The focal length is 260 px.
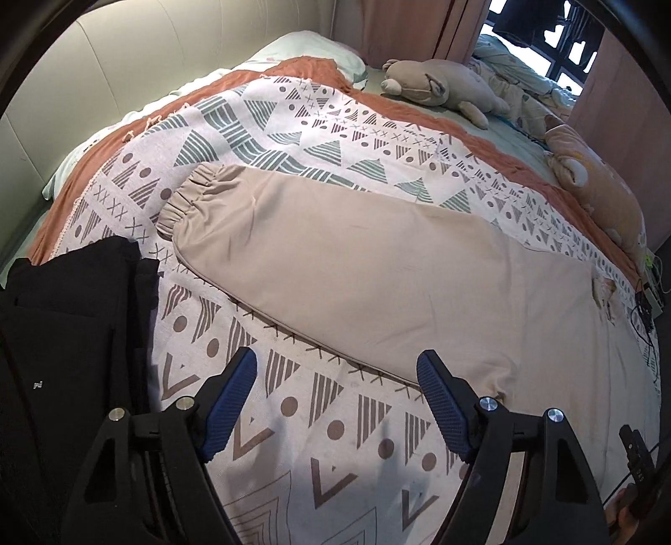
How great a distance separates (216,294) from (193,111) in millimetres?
283

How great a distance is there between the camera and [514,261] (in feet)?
1.06

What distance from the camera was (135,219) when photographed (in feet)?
0.73

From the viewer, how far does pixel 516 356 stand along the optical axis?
239 mm

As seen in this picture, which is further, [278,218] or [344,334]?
[278,218]

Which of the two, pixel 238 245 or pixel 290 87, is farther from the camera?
pixel 290 87

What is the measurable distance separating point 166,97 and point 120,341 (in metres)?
0.57

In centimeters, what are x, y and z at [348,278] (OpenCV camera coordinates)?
(1.5, -0.6, 26.4)

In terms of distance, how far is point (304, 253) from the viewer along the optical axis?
0.897 feet

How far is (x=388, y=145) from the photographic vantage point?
0.43 metres

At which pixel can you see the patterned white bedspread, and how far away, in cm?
(294, 398), 19.3 cm

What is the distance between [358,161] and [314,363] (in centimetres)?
31.9

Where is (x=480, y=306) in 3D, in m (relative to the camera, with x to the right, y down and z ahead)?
(0.177, 0.026, 0.274)

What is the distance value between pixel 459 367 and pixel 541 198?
1.673 ft

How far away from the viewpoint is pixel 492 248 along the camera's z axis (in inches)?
12.90

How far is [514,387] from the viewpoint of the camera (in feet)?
0.68

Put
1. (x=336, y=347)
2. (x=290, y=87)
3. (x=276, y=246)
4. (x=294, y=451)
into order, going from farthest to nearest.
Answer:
(x=290, y=87) → (x=276, y=246) → (x=336, y=347) → (x=294, y=451)

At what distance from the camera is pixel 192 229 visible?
261mm
